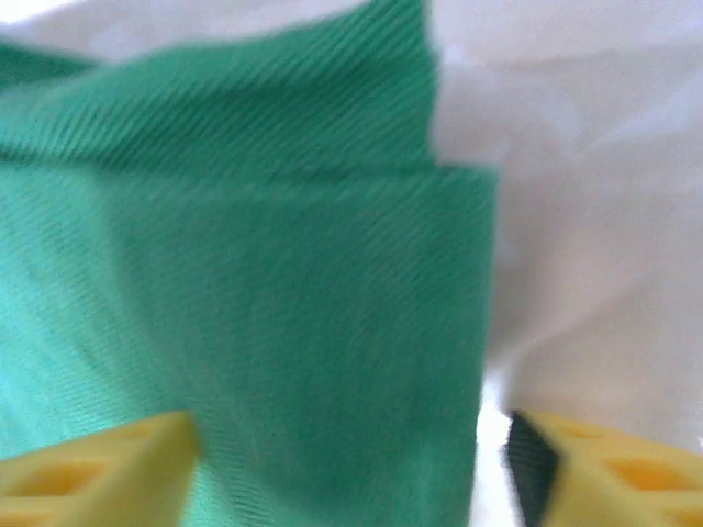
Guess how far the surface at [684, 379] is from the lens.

87 millimeters

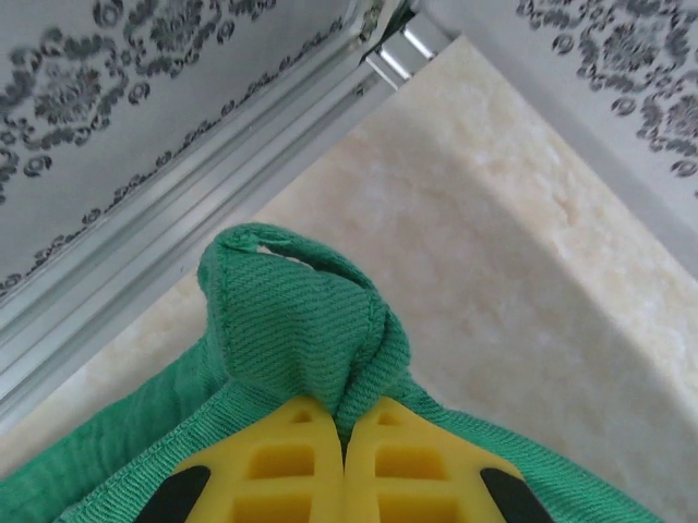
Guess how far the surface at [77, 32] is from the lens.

158 millimeters

